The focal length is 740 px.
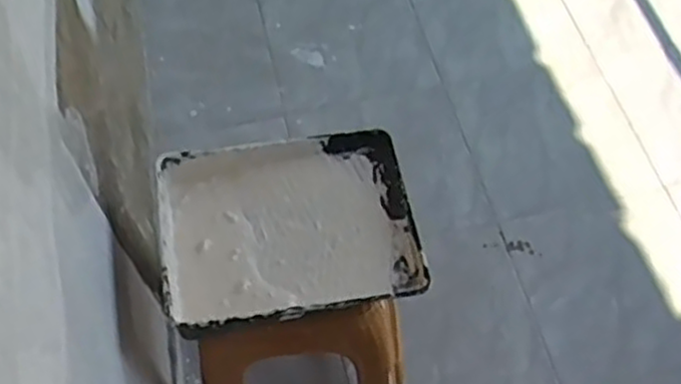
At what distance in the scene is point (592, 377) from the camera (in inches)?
53.93

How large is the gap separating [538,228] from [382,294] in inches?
26.29

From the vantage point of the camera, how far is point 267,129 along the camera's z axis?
1691mm

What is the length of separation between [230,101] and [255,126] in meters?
0.089

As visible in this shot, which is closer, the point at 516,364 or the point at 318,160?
the point at 318,160

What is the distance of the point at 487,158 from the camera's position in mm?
1636

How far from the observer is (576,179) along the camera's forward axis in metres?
1.596

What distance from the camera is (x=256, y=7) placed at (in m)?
1.878

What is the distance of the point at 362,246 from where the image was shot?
104.1cm

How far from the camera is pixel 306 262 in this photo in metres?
1.040

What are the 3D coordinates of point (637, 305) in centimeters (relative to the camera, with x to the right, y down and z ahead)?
(59.1, 22.6, 146.2)

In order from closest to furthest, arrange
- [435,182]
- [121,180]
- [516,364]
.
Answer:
[121,180] < [516,364] < [435,182]

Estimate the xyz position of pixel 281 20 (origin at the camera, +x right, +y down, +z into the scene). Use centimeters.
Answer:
(-14.8, -43.0, 185.0)

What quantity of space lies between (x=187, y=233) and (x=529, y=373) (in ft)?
2.347

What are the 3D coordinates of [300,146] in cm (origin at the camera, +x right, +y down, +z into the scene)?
(-6.0, -6.8, 110.5)

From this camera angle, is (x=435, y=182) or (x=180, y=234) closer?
(x=180, y=234)

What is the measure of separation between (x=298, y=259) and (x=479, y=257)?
582 millimetres

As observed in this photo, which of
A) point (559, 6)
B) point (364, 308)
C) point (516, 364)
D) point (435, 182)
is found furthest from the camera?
point (559, 6)

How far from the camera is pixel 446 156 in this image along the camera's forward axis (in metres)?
1.640

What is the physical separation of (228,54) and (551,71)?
30.75 inches

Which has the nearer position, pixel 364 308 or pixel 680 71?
pixel 364 308

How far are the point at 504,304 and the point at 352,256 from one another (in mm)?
532

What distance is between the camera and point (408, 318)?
1.463 meters
